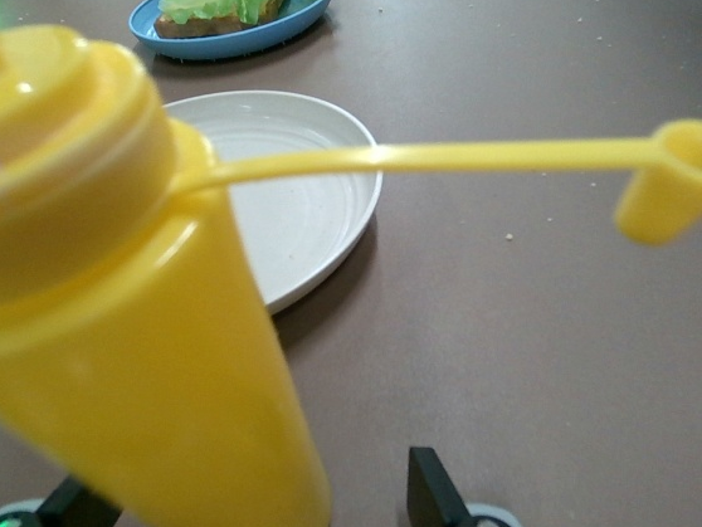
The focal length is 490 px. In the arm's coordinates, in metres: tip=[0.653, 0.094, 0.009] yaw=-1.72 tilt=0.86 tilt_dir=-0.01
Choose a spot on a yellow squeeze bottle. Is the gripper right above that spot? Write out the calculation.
Yellow squeeze bottle: at (86, 302)
Going straight down, the gripper lands at: (270, 457)
Offset right in the picture ≈ 0.006 m (measured in the arm's xy plane; from this camera angle, the point appears left of the landing spot)
Offset up in the picture ≈ -0.031 m (measured in the arm's xy plane; from this camera angle, the point appears above the landing spot)
Picture right, in the arm's axes = (cos(yaw), sin(yaw)) = (cos(-1.72), sin(-1.72)) = (-0.149, -0.989)
Picture up, in the arm's axes = (-sin(yaw), cos(yaw)) = (0.989, -0.149)
Move = offset right · picture right + offset up · picture up = 0.006 · (-0.149, -0.989) + (-0.031) · (0.989, -0.149) = (-0.032, -0.001) m
Goal = tip + move = (0.653, 0.094) + (-0.032, -0.001) = (0.621, 0.093) m
Distance to move = √((-0.032)² + (-0.001)²) = 0.032 m
Lined up (within 0.02 m)? 0.032 ≥ 0.02, so no
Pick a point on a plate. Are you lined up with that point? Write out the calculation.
Plate: at (301, 224)
Going straight down, the gripper lands at: (270, 457)
Offset right in the picture ≈ 0.011 m
Offset up in the picture ≈ 0.124 m
Picture right, in the arm's axes = (cos(yaw), sin(yaw)) = (cos(-1.72), sin(-1.72)) = (-0.149, -0.989)
Picture up, in the arm's axes = (-sin(yaw), cos(yaw)) = (0.989, -0.149)
Move = offset right · picture right + offset up · picture up = 0.011 · (-0.149, -0.989) + 0.124 · (0.989, -0.149) = (0.121, -0.029) m
Goal = tip + move = (0.653, 0.094) + (0.121, -0.029) = (0.774, 0.065) m
Distance to move = √(0.121² + (-0.029)²) = 0.124 m
Lined up (within 0.02 m)? 0.124 ≥ 0.02, so no
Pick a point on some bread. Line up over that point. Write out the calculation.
Bread: at (196, 27)
Going straight down, the gripper lands at: (270, 457)
Offset right in the picture ≈ -0.084 m
Offset up in the picture ≈ 0.416 m
Picture right, in the arm's axes = (cos(yaw), sin(yaw)) = (cos(-1.72), sin(-1.72)) = (-0.149, -0.989)
Picture up, in the arm's axes = (-sin(yaw), cos(yaw)) = (0.989, -0.149)
Move = offset right · picture right + offset up · picture up = -0.084 · (-0.149, -0.989) + 0.416 · (0.989, -0.149) = (0.424, 0.021) m
Goal = tip + move = (0.653, 0.094) + (0.424, 0.021) = (1.077, 0.115) m
Distance to move = √(0.424² + 0.021²) = 0.425 m
Lined up before moving (within 0.02 m)? 0.425 ≥ 0.02, so no
